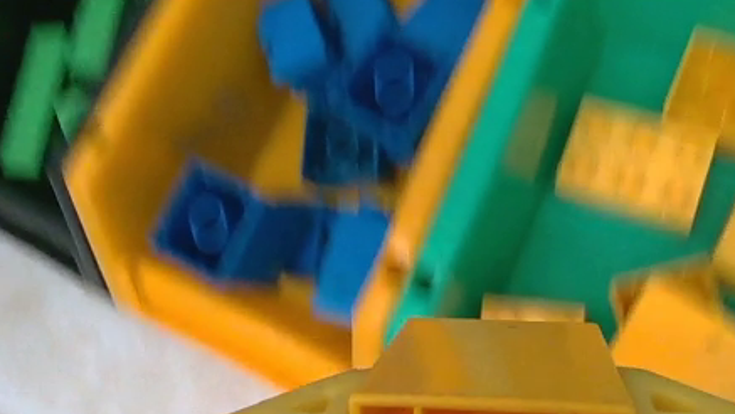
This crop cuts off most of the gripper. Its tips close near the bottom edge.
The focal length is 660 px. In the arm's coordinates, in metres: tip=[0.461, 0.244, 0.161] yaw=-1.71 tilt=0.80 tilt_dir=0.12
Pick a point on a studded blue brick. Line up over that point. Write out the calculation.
Studded blue brick: at (357, 233)
Going straight down, the gripper lands at: (472, 407)
Offset right in the picture: about -0.072 m
Offset up in the picture: about 0.052 m
Picture right, in the arm's axes = (cos(yaw), sin(yaw)) = (cos(-1.71), sin(-1.71)) = (-0.139, -0.990)
Picture up, in the arm's axes = (-sin(yaw), cos(yaw)) = (0.990, -0.139)
Move = offset right * picture right + offset up * picture up = -0.072 * (-0.139, -0.990) + 0.052 * (0.990, -0.139) = (0.061, 0.064) m
New position = tip + move = (0.461, 0.244) + (0.061, 0.064) = (0.522, 0.308) m
Distance to move = sqrt(0.061^2 + 0.064^2) = 0.088 m
Lined up already (within 0.02 m)? 0.088 >= 0.02, so no
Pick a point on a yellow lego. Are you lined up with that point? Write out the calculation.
Yellow lego: at (633, 165)
Going straight down, the gripper lands at: (472, 407)
Offset right in the picture: about 0.024 m
Offset up in the picture: about 0.073 m
Picture right, in the arm's axes = (cos(yaw), sin(yaw)) = (cos(-1.71), sin(-1.71)) = (-0.139, -0.990)
Picture up, in the arm's axes = (-sin(yaw), cos(yaw)) = (0.990, -0.139)
Move = offset right * picture right + offset up * picture up = 0.024 * (-0.139, -0.990) + 0.073 * (0.990, -0.139) = (0.069, -0.034) m
New position = tip + move = (0.461, 0.244) + (0.069, -0.034) = (0.530, 0.210) m
Distance to move = sqrt(0.069^2 + (-0.034)^2) = 0.077 m
Lined up (within 0.02 m)? 0.077 >= 0.02, so no
